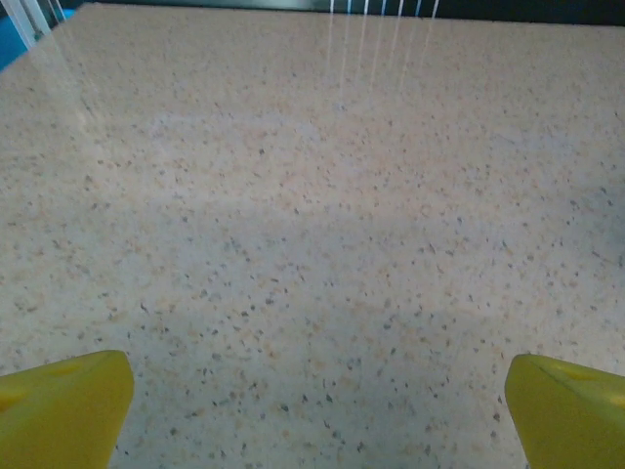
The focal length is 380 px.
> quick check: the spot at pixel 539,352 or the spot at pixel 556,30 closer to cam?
The spot at pixel 539,352
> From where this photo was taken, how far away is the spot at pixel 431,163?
~24.2 cm
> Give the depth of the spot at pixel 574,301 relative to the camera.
~17.7 cm
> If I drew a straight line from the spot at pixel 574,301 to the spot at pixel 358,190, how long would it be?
~12.1 cm
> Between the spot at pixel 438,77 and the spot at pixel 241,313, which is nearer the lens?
The spot at pixel 241,313
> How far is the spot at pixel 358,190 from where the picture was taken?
~22.4 cm
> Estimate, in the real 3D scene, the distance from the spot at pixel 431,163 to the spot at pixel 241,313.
~15.2 cm
